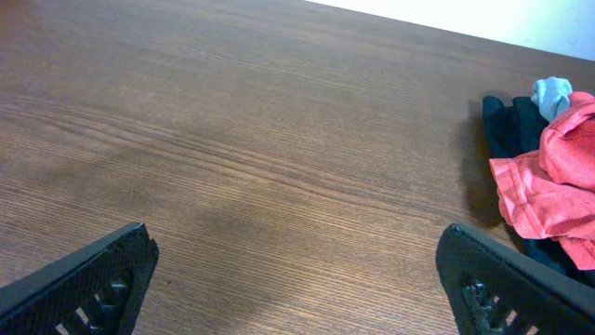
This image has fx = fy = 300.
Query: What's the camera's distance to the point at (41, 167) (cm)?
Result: 26.3 centimetres.
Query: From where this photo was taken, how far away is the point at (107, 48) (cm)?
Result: 38.7 centimetres.
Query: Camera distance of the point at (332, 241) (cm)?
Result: 24.9 centimetres.
